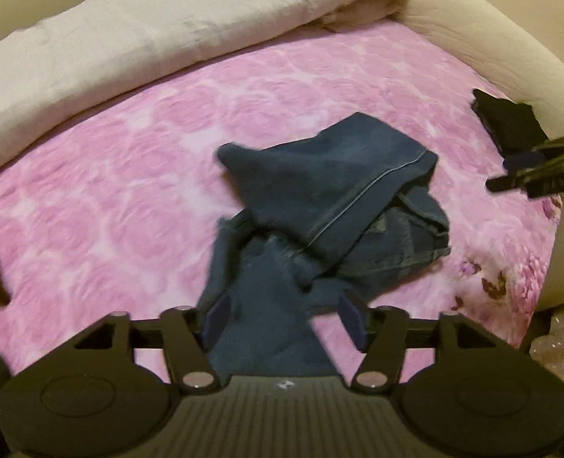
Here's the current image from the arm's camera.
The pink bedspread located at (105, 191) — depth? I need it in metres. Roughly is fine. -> ~0.40 metres
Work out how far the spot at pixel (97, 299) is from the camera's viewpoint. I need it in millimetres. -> ~327 millimetres
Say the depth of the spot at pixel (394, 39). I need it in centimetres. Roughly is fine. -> ~75 centimetres
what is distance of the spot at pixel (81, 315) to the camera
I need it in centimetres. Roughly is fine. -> ~31 centimetres
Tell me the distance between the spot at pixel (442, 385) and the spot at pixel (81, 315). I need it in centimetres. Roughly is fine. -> ~40 centimetres
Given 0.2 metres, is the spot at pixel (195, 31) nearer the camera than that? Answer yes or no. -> no
